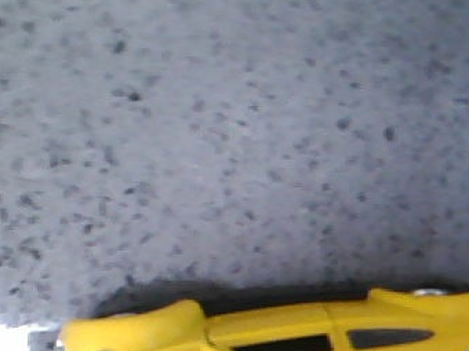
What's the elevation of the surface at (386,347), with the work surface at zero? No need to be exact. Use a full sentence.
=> Measured up from the work surface, the surface at (386,347) is at 32 millimeters.
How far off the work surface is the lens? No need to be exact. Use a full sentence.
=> The camera is 162 millimeters above the work surface.
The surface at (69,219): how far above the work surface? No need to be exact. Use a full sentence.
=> Measured up from the work surface, the surface at (69,219) is at 0 millimeters.
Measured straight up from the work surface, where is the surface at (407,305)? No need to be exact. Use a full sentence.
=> The surface at (407,305) is 19 millimeters above the work surface.
